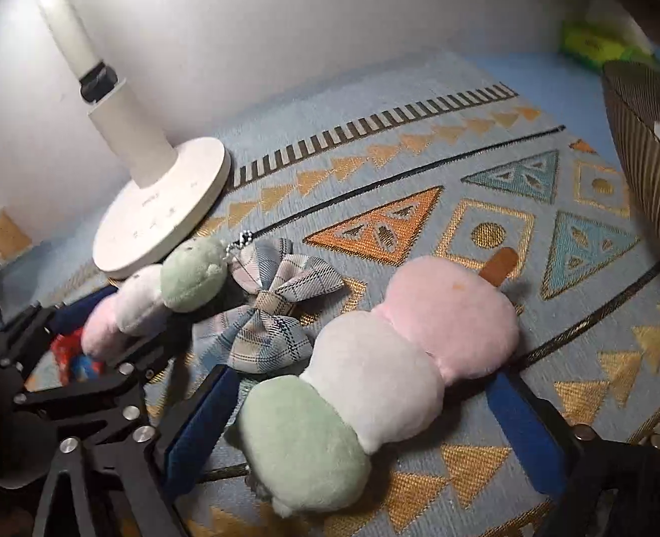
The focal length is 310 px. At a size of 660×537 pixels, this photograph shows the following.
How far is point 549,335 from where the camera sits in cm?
10.3

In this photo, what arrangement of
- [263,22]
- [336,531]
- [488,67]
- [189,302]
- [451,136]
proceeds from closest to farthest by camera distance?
[336,531] → [189,302] → [451,136] → [263,22] → [488,67]

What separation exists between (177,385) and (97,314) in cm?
6.3

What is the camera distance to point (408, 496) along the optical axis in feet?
0.28

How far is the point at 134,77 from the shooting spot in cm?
21.8

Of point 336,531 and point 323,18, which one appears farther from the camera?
point 323,18

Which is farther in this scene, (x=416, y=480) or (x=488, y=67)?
(x=488, y=67)

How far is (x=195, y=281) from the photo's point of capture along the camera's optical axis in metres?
0.14

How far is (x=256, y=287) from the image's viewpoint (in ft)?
0.47

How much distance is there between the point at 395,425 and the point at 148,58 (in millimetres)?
344

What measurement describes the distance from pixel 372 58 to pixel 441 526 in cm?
36.6

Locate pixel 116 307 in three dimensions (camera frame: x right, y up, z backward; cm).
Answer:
(-11.7, -2.0, -13.9)

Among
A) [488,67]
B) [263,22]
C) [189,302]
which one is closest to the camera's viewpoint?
[189,302]

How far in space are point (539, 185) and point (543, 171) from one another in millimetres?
16

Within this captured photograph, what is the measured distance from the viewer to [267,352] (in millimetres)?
121

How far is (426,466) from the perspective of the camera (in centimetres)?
9.2

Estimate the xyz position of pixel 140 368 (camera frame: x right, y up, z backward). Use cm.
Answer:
(-8.6, -4.3, -11.5)

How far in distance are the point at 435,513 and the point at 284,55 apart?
352 millimetres

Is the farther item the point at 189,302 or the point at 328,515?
the point at 189,302

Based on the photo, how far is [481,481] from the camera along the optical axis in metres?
0.08

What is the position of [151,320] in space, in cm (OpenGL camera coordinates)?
(-9.5, -2.6, -14.3)

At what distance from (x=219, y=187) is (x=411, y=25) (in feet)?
0.83

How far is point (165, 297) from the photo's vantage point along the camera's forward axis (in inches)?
5.53
